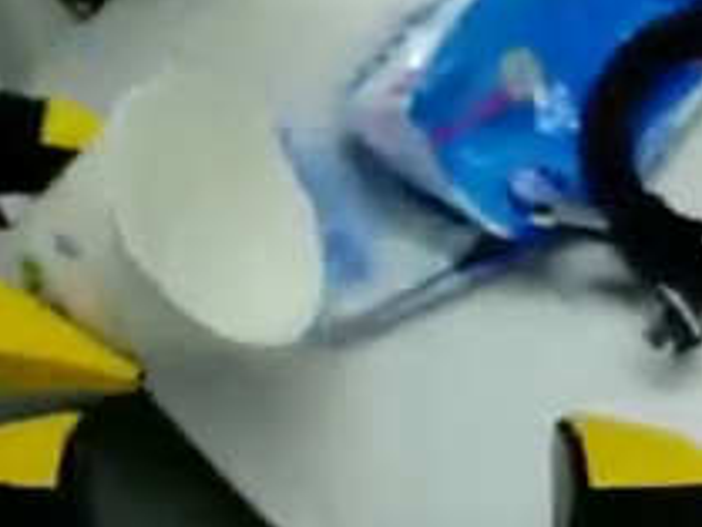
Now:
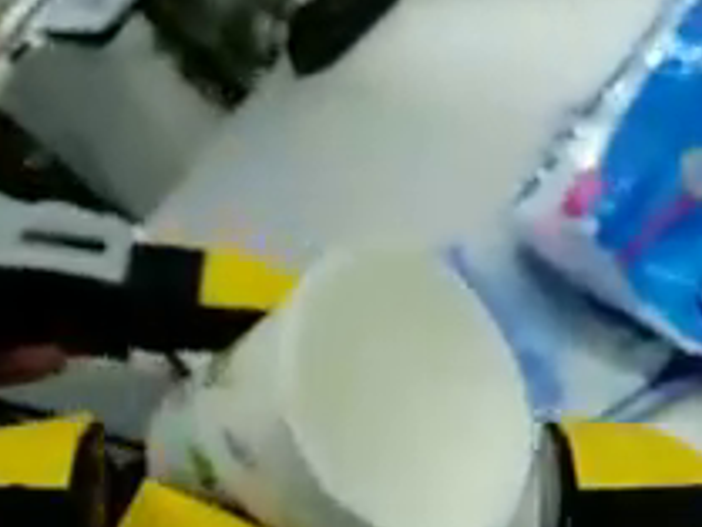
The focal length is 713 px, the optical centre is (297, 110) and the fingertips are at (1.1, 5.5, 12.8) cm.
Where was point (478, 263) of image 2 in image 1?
[304, 144]
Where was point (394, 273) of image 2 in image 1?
[205, 104]
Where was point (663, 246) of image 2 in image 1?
[477, 136]
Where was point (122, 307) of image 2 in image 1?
out of view
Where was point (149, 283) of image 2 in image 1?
out of view
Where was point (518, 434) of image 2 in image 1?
[311, 256]
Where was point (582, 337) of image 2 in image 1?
[398, 221]
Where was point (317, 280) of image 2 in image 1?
[130, 94]
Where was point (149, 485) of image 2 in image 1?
out of view
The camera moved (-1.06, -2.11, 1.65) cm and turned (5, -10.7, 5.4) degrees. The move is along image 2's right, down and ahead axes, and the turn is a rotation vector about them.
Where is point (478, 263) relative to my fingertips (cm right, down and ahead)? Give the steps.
Same point in image 1: (304, 144)
Lens distortion: too large to triangulate
Estimated depth ~ 25.6 cm
Right of the camera ~ 6.8 cm
Down from the camera ~ 5.7 cm
From the fingertips = (right, down, depth) - fingertips = (6.8, 5.7, 25.6) - (1.1, 5.5, 12.8) = (5.7, 0.2, 12.8) cm
Between the fingers? no
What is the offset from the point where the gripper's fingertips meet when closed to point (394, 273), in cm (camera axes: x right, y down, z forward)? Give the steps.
Same point in image 1: (205, 104)
Lens distortion: small
Without the rotation = (205, 104) rotated by (-5, 10.7, -5.4) degrees = (341, 169)
Parallax in y = 169 - 273 = -104 px
Pixels from centre = 169 - 110 = 59 px
Depth = (focal length * move down - pixels from centre * move ahead) / parallax = (713 * (-2.11) - 59 * 1.65) / (-104) = (-1504.43 - 97.35) / (-104) = -1601.78 / (-104) = 15.4 cm
Right of the camera = (x - centre x) * depth / focal length = (394 - 297) * 15.4 / 713 = 2.1 cm
Down from the camera = (y - centre y) * depth / focal length = (273 - 110) * 15.4 / 713 = 3.5 cm
From the fingertips = (right, down, depth) - fingertips = (2.1, 3.5, 15.4) - (1.1, 5.5, 12.8) = (1.0, -2.0, 2.6) cm
Between the fingers? no
